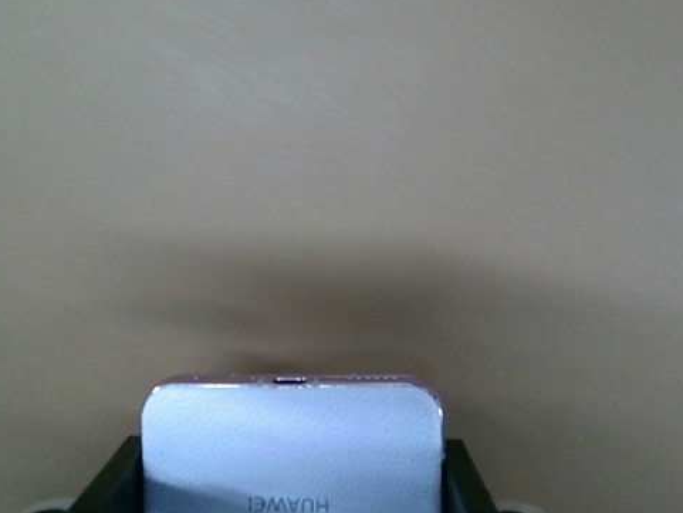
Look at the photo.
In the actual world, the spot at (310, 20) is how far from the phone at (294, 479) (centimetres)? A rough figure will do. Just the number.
15
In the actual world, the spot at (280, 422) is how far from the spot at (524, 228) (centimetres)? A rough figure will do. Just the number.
12
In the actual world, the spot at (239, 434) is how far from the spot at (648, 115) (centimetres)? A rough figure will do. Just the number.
17
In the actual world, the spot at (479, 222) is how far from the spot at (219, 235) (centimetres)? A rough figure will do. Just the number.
9
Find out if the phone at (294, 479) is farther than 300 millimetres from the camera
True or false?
False.
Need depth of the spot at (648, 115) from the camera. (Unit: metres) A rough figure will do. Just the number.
0.19
